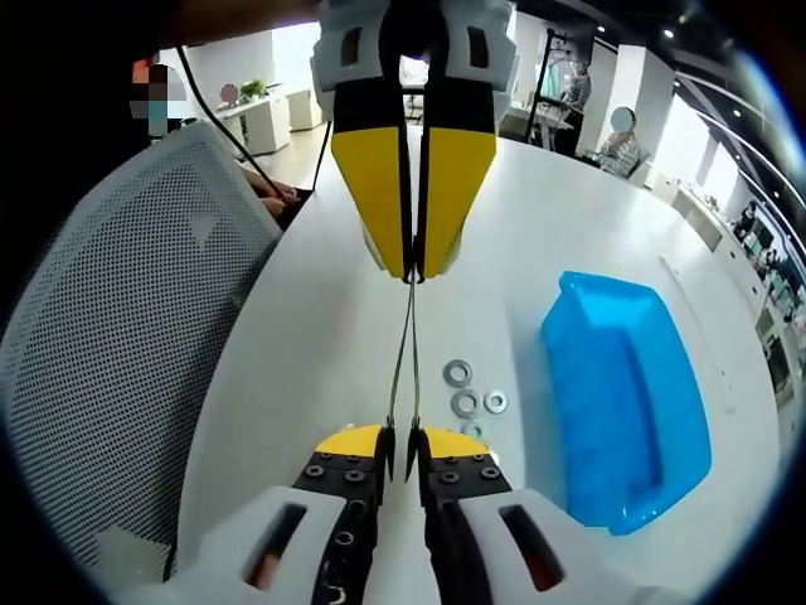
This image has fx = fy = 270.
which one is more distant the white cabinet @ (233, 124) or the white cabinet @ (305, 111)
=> the white cabinet @ (305, 111)
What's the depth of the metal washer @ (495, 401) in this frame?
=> around 0.155 metres
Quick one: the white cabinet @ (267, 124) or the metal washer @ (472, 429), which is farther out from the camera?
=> the white cabinet
